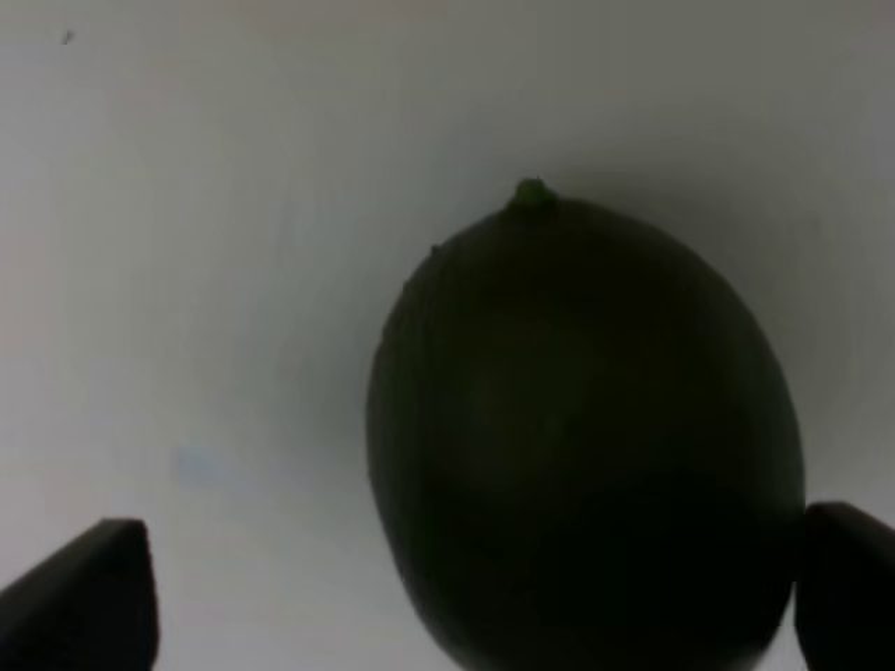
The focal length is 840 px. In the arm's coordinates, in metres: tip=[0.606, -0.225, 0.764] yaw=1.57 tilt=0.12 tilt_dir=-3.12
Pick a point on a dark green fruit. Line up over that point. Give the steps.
Dark green fruit: at (588, 435)
Spot straight below the gripper: (466, 406)
Gap right in the picture ≈ 0.012 m
Gap up in the picture ≈ 0.024 m, ignoring height (the point only appears below the landing spot because of the viewpoint)
Picture right, in the arm's axes = (cos(yaw), sin(yaw)) = (cos(1.57), sin(1.57)) = (0.001, 1.000)
Picture up, in the arm's axes = (-sin(yaw), cos(yaw)) = (-1.000, 0.001)
Move = gap right * picture right + gap up * picture up = 0.012 * (0.001, 1.000) + 0.024 * (-1.000, 0.001) = (-0.024, 0.012) m
Goal = tip + move = (0.606, -0.225) + (-0.024, 0.012) = (0.582, -0.213) m
Distance to move = sqrt((-0.024)^2 + 0.012^2) = 0.027 m
Lined up already (within 0.02 m)? 0.027 >= 0.02, so no
